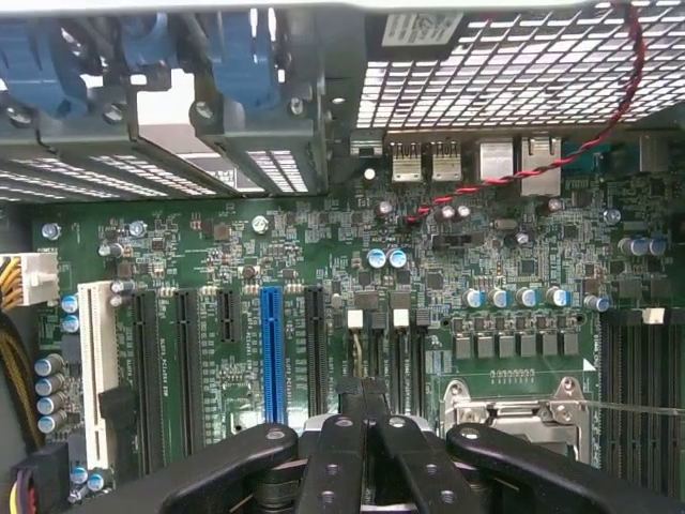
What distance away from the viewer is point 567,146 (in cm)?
18.5

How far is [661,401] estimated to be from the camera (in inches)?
8.11

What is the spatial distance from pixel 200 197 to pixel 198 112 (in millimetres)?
110

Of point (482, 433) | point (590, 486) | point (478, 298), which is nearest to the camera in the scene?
point (590, 486)

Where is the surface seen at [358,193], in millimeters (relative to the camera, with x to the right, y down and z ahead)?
(8, -33, 203)

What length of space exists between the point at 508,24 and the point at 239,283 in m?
0.155

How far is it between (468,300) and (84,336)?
0.580 ft

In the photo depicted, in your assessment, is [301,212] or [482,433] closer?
[482,433]

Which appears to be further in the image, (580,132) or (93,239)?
(93,239)

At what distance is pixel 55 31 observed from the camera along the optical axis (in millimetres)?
78

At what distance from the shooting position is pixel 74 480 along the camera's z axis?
0.649ft

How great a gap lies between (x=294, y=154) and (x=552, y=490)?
97 mm

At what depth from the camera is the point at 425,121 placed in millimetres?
159

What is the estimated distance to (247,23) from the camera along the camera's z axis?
76 mm

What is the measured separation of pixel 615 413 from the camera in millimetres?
206

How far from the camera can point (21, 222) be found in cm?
19.9

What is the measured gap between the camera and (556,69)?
4.37 inches

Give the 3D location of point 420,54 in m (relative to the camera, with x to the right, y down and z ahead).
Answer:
(0.014, -0.037, 0.074)

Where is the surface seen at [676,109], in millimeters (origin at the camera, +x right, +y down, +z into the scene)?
(121, -55, 150)

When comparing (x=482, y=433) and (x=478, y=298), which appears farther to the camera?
(x=478, y=298)

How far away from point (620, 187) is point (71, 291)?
0.893 ft

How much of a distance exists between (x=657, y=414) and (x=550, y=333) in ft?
0.227

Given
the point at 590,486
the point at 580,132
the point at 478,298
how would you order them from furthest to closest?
the point at 478,298, the point at 580,132, the point at 590,486
